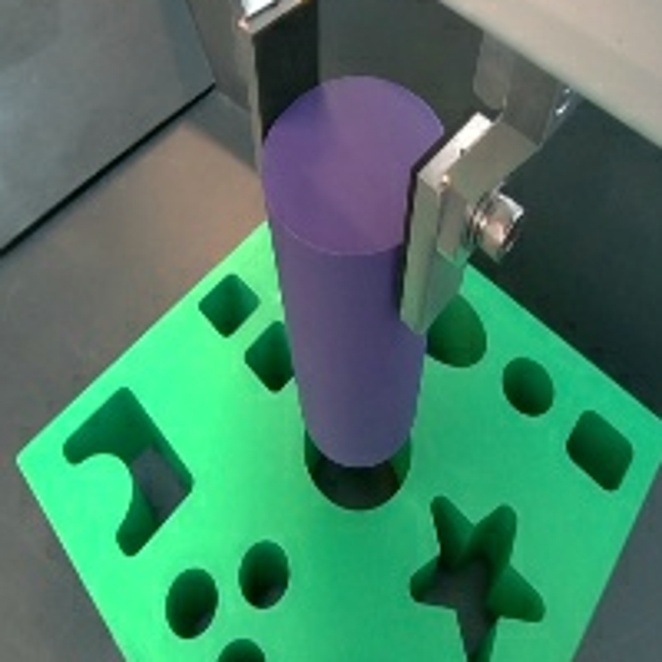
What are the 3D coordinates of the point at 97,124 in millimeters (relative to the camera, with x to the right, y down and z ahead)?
(-186, -124, 407)

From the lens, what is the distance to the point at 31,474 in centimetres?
24.4

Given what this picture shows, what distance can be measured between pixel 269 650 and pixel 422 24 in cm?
27.1

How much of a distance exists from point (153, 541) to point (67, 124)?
0.929 feet

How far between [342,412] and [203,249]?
0.229 metres

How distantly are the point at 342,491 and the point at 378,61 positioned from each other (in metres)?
0.213

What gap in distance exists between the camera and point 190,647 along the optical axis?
0.688ft

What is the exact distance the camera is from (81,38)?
40.4 cm

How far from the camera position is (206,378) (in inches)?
10.54

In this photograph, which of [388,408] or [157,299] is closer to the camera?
[388,408]

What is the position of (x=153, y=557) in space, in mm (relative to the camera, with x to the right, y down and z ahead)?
(-78, 75, 226)

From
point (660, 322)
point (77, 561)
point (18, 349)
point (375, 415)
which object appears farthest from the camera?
point (18, 349)

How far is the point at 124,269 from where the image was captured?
367mm

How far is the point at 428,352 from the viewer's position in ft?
1.125

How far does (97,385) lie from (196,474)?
2.72 inches

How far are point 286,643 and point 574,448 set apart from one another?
0.563ft

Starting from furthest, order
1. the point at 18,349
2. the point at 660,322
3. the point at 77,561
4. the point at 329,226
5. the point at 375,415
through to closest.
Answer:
1. the point at 18,349
2. the point at 660,322
3. the point at 77,561
4. the point at 375,415
5. the point at 329,226

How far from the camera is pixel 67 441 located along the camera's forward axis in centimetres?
25.3

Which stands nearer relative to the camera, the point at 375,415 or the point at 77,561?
the point at 375,415

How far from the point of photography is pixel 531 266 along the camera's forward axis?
12.99 inches

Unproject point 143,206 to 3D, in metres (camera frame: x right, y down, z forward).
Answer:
(-0.144, -0.072, 0.396)

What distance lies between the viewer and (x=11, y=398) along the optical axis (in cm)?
32.0

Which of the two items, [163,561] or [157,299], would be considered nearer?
[163,561]
